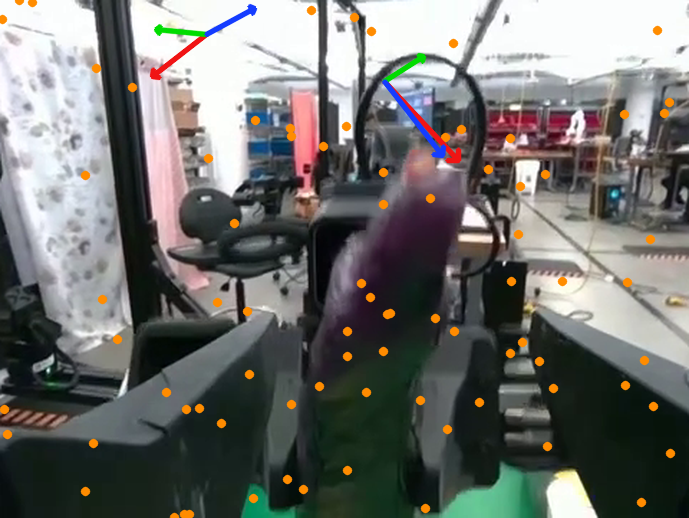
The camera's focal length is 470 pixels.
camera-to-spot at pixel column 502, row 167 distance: 5.60 m
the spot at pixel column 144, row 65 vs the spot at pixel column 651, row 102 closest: the spot at pixel column 144, row 65
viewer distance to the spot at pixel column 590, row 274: 3.97 m
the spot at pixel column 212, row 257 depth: 2.48 m
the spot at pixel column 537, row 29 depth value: 4.90 m
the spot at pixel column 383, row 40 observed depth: 5.00 m
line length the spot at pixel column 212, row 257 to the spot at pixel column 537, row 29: 4.42 m
